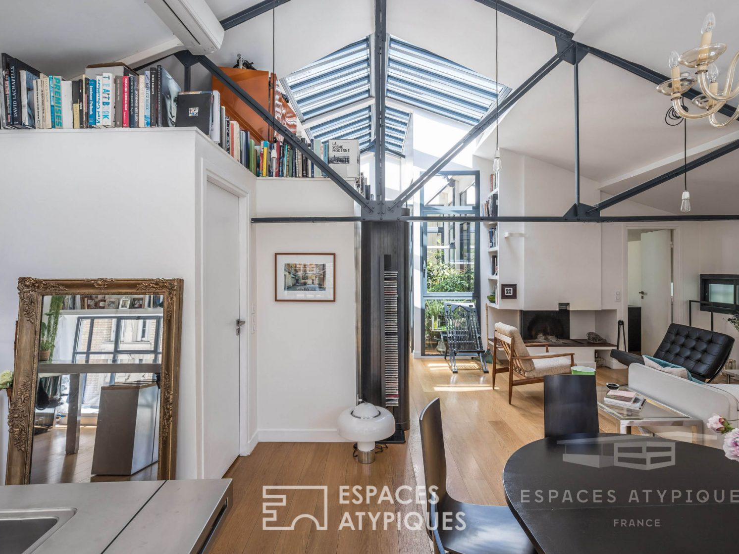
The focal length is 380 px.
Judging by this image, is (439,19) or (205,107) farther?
(439,19)

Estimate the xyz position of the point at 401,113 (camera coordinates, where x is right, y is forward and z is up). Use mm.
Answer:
(532, 6304, 2692)

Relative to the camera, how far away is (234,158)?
2704mm

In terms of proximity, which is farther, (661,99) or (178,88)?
(661,99)

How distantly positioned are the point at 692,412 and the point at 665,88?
1.89m

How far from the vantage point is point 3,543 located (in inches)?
35.7

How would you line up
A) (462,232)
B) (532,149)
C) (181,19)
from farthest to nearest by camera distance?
(462,232) > (532,149) > (181,19)

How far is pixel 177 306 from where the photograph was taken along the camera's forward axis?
205 cm

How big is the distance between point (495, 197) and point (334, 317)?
361 cm

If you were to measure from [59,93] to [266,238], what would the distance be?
1585 mm

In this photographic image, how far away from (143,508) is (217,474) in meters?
1.84

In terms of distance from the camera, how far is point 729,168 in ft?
12.4

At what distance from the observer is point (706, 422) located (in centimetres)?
225

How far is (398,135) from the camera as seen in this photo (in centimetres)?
741

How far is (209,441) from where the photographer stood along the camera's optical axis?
238cm

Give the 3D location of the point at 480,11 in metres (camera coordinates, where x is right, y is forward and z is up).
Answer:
(0.86, 2.98, 2.06)

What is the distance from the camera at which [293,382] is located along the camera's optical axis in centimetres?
326

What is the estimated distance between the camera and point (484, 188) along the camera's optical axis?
6209mm

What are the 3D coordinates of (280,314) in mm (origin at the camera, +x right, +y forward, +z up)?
(-761, 3262, -317)

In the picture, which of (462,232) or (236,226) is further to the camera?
(462,232)

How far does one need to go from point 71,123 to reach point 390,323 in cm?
247

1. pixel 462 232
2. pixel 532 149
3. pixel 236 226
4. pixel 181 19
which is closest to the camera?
pixel 181 19

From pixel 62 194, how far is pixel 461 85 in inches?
168
